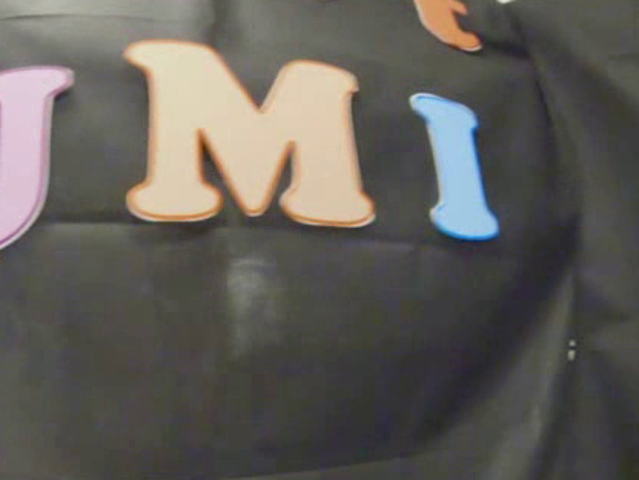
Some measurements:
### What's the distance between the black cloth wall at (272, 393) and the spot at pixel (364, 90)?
0.552 meters

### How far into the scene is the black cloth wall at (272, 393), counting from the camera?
0.608 meters

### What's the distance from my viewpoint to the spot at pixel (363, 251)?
0.708 meters

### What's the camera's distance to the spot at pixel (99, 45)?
0.624 meters

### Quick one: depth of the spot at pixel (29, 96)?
0.567 meters

